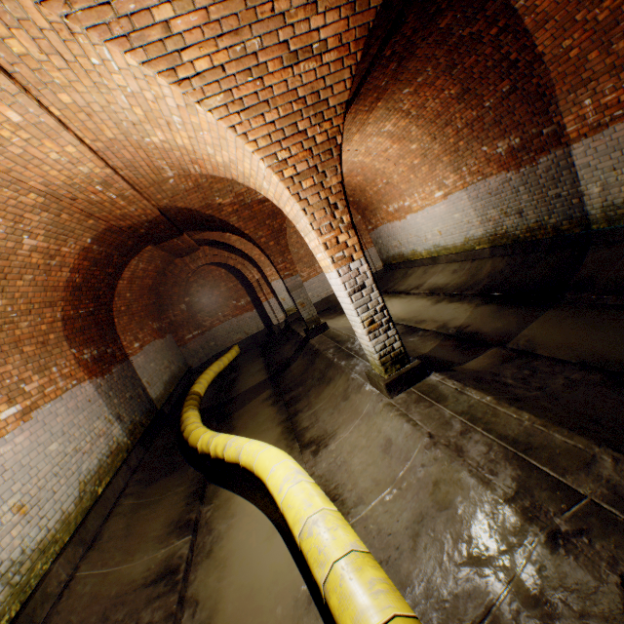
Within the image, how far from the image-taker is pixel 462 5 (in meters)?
4.41

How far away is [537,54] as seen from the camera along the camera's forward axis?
16.0ft

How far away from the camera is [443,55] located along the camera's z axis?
212 inches

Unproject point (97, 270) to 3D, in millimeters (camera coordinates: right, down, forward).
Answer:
(-4745, -915, 6887)

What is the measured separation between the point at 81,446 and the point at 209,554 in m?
2.97

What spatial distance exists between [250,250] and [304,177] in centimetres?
930

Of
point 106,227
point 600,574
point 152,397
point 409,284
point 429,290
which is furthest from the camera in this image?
point 409,284

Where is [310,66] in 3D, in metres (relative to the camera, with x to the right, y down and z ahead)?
(-0.01, -2.35, 2.99)

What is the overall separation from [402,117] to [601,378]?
6704mm

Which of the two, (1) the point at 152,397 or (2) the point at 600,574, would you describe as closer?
(2) the point at 600,574

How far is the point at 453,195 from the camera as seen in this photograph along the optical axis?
27.5 ft

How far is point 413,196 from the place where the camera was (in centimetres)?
988

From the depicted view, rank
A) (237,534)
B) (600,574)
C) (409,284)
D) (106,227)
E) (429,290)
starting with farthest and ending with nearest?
(409,284) > (429,290) > (106,227) > (237,534) > (600,574)

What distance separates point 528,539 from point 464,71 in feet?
23.1

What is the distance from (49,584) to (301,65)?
6062mm

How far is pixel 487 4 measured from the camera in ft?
14.5

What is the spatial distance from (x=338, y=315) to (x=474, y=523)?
9464 millimetres

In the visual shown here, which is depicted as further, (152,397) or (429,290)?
(429,290)

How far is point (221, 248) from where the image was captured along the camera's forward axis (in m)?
12.8

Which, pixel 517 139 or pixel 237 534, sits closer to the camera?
pixel 237 534

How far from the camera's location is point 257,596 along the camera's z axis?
2910 mm

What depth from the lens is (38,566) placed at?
11.6 ft

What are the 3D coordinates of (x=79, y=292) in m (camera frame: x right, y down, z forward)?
(-4.78, -0.41, 6.41)
